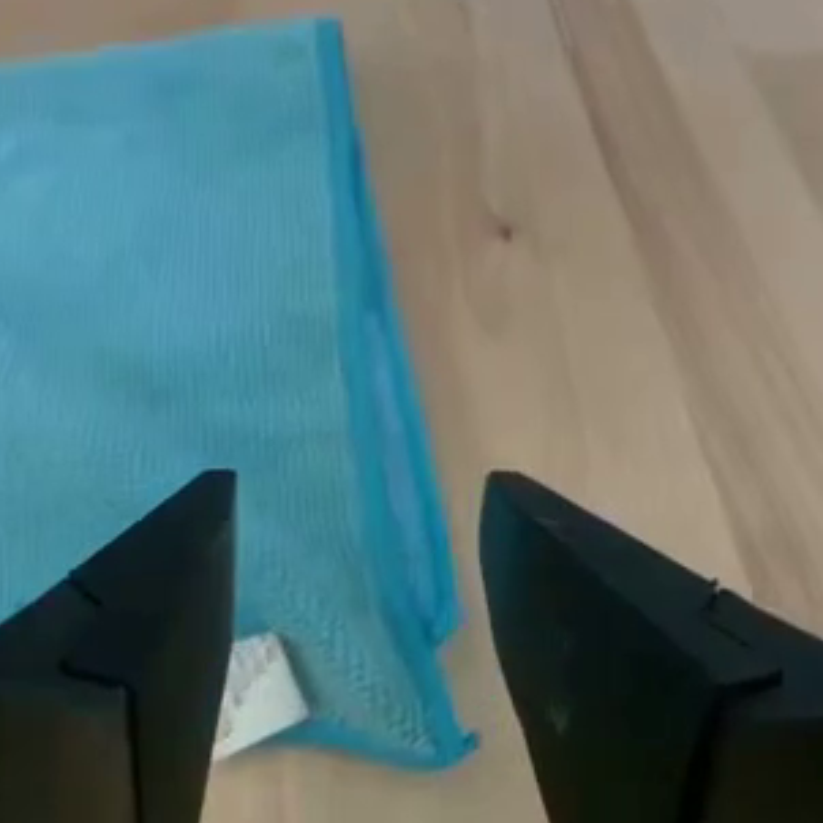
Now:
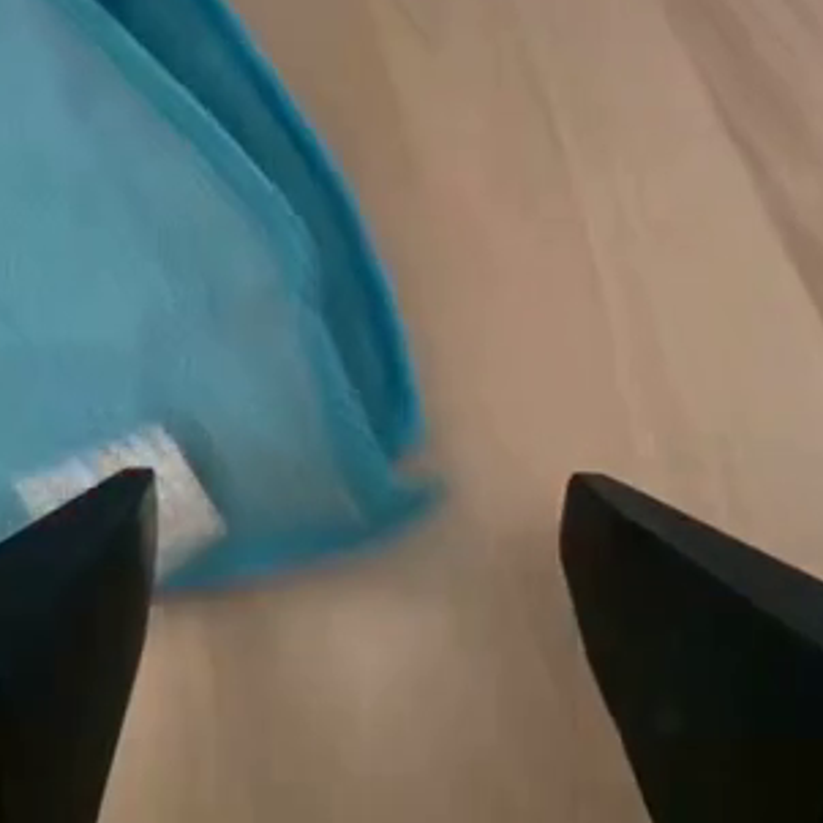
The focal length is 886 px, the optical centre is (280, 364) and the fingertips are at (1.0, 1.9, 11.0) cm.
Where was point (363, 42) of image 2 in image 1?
[443, 329]
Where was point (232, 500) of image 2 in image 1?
[314, 693]
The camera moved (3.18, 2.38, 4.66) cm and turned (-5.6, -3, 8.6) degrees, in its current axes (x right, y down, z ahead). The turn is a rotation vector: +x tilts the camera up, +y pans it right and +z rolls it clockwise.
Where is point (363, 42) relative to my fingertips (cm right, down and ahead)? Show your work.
Match in image 1: (443, 329)
Lens distortion: small
With the camera's turn undone = (443, 329) rotated by (5.6, 3, -8.6) degrees = (479, 213)
Disparity in y = 213 - 42 = 171 px
Pixels from centre = 213 - 364 = -151 px
Depth = (focal length * move down - pixels from centre * move ahead) / disparity = (886 * 2.38 - (-151) * 4.66) / 171 = (2108.68 - (-703.66)) / 171 = 2812.34 / 171 = 16.4 cm
Right of the camera = (x - centre x) * depth / focal length = (363 - 280) * 16.4 / 886 = 1.5 cm
Down from the camera = (y - centre y) * depth / focal length = (42 - 364) * 16.4 / 886 = -6.0 cm
Offset = (right, down, depth) - fingertips = (1.5, -6.0, 16.4) - (1.0, 1.9, 11.0) = (0.5, -7.9, 5.4) cm
If I closed now, would that point be between the fingertips? no
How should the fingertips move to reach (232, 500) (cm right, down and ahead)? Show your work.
Match in image 1: (314, 693)
Lens distortion: small
With the camera's turn undone = (314, 693) rotated by (5.6, 3, -8.6) degrees = (400, 587)
Disparity in x = 400 - 232 = 168 px
Pixels from centre = 400 - 280 = 120 px
Depth = (focal length * move right - pixels from centre * move ahead) / disparity = (886 * 3.18 - 120 * 4.66) / 168 = (2817.48 - 559.2) / 168 = 2258.28 / 168 = 13.4 cm
Right of the camera = (x - centre x) * depth / focal length = (232 - 280) * 13.4 / 886 = -0.7 cm
Down from the camera = (y - centre y) * depth / focal length = (500 - 364) * 13.4 / 886 = 2.1 cm
Offset = (right, down, depth) - fingertips = (-0.7, 2.1, 13.4) - (1.0, 1.9, 11.0) = (-1.7, 0.2, 2.4) cm
If I closed now, would that point be between the fingertips? no
